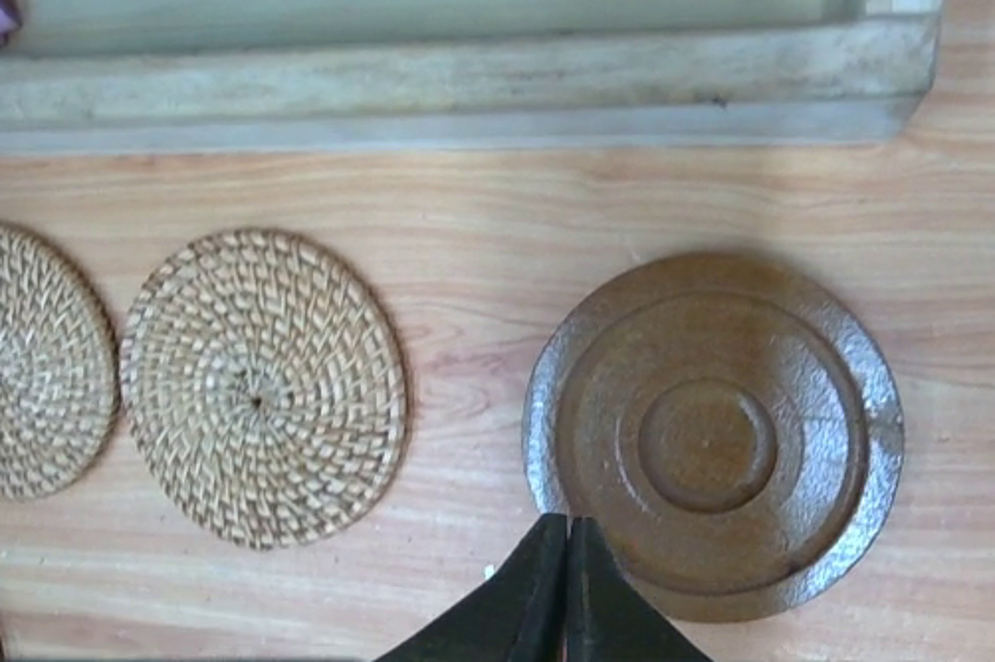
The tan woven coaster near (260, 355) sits fifteen centimetres from the gripper's fingertips.
